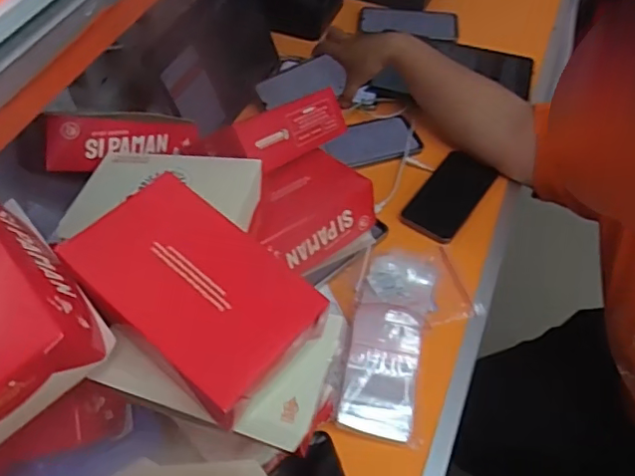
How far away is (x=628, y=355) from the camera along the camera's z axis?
0.70m

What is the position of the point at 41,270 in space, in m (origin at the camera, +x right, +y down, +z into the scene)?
(-0.188, 0.022, 0.378)

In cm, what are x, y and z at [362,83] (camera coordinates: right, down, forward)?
(6.3, -21.9, 79.7)

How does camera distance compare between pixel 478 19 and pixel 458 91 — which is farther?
pixel 478 19

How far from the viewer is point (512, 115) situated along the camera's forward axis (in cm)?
72.2

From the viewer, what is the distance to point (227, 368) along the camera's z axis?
378mm

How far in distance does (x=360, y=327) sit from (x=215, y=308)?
227mm

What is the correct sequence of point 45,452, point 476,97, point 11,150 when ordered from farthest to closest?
point 476,97, point 11,150, point 45,452

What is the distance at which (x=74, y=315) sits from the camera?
36.8cm

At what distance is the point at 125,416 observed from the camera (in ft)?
1.64

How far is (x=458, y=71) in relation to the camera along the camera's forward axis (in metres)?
0.74

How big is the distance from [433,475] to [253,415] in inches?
8.28

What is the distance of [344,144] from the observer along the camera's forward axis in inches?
30.57

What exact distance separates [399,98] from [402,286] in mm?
333

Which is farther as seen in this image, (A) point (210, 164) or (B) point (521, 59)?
(B) point (521, 59)

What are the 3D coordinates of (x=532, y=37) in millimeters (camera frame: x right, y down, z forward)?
(352, -329, 928)

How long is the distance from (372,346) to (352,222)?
0.469 feet

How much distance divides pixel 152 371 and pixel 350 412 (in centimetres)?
21.0

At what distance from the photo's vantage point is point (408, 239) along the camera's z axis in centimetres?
68.5

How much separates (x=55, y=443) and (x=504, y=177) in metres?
0.60

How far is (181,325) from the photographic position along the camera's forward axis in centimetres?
38.8

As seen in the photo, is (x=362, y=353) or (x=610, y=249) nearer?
(x=362, y=353)

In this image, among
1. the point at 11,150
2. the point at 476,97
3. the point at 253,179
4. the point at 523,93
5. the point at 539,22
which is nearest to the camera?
the point at 253,179
